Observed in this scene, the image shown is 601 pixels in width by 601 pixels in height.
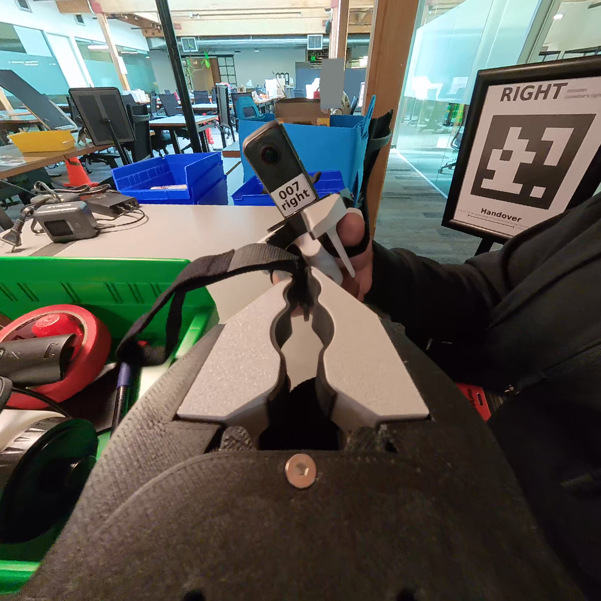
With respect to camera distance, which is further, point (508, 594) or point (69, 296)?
point (69, 296)

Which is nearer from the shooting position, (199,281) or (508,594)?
(508,594)

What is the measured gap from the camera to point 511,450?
0.214 m

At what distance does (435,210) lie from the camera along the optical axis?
2.838 meters

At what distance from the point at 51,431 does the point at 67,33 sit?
7.879m

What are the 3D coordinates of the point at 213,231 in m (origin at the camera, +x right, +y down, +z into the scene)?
(-0.181, -0.143, 0.521)

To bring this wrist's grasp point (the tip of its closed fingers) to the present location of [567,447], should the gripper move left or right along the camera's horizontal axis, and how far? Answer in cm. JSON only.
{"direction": "right", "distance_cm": 19.8}

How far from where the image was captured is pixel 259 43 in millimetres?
4952

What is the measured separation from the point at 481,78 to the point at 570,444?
621 mm

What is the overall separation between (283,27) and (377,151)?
5623 mm

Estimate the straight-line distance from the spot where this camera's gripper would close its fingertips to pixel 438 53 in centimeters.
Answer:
497.1

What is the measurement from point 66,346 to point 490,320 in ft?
1.484

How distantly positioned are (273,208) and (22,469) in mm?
581

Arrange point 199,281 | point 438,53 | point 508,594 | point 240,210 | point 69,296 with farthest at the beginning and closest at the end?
1. point 438,53
2. point 240,210
3. point 69,296
4. point 199,281
5. point 508,594

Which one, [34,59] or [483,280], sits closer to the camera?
[483,280]

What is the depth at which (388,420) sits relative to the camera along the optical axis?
0.206ft

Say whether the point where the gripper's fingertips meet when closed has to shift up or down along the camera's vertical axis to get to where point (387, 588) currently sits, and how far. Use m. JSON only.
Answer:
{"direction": "down", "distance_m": 0.059}

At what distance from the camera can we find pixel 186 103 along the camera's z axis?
1252 millimetres

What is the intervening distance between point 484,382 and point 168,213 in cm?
66.8

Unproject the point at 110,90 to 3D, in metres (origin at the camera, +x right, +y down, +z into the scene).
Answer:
(-1.153, -1.272, 1.526)

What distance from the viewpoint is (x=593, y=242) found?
0.239 m

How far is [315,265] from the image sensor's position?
7.19 inches

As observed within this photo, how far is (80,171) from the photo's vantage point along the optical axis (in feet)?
10.821

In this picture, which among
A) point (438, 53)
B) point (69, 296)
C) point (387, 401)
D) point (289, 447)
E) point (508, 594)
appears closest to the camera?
point (508, 594)

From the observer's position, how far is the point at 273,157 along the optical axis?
24.1 cm

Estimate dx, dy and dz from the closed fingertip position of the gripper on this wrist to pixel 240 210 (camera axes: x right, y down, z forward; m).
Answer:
(-0.144, -0.199, 0.453)

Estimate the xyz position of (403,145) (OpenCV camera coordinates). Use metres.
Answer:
(1.903, -2.847, 4.638)
